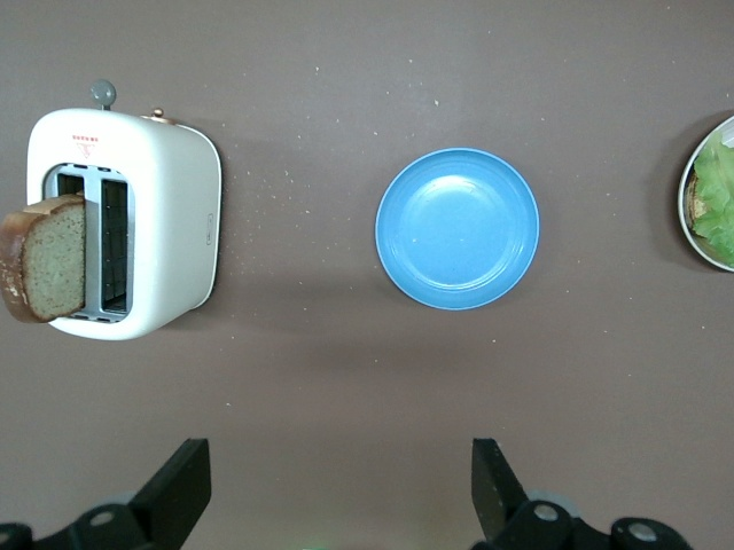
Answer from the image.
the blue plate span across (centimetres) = 19.8
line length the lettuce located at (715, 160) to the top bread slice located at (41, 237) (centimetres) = 69.4
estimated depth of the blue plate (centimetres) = 55.7
